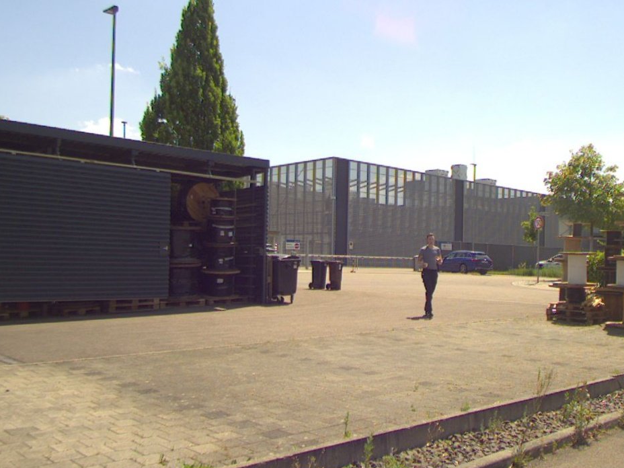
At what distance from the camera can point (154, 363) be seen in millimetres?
7796

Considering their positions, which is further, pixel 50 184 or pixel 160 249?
pixel 160 249

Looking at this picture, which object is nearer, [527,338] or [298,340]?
[298,340]

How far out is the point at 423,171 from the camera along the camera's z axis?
64312 mm

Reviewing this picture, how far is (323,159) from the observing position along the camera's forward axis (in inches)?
2266

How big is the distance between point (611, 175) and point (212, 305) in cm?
2528

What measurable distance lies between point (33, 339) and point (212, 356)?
3.11 m

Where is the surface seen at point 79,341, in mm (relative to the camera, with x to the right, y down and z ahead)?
(-3298, 1476, 9562)

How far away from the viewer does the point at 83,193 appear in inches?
546

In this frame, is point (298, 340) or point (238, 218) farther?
point (238, 218)

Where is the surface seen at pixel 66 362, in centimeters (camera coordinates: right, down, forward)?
(-281, 143, 773)

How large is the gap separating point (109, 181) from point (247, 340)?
6081 millimetres

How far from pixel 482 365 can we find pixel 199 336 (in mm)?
4442

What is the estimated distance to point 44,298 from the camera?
1337 centimetres

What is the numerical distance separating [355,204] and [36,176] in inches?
1797

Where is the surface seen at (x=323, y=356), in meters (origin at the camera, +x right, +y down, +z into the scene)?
(0.16, 1.51, 8.53)

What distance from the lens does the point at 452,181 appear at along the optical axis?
67.1 metres

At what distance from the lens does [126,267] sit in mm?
14400

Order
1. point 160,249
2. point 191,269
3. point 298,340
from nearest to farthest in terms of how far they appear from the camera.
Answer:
point 298,340
point 160,249
point 191,269

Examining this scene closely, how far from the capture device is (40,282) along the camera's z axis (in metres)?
13.3

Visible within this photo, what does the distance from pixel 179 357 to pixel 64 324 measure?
477cm

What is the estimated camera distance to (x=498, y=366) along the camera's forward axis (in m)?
7.97

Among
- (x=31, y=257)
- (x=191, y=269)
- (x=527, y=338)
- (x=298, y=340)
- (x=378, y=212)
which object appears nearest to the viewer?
(x=298, y=340)
